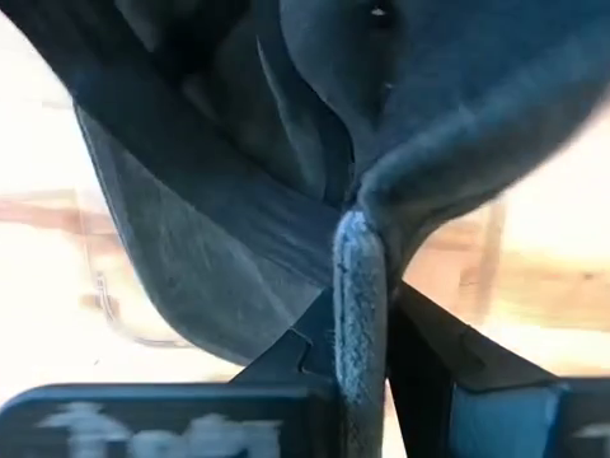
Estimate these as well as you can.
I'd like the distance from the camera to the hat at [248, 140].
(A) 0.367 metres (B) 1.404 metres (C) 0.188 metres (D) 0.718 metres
(C) 0.188 metres
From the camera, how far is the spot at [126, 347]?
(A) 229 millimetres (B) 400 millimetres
(A) 229 millimetres
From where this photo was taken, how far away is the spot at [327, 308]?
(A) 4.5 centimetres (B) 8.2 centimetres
(B) 8.2 centimetres
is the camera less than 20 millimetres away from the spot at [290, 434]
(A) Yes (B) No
(B) No
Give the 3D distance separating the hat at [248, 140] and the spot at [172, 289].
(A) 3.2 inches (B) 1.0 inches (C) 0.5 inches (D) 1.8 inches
(A) 3.2 inches
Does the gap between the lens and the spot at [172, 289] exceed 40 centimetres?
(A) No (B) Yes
(A) No
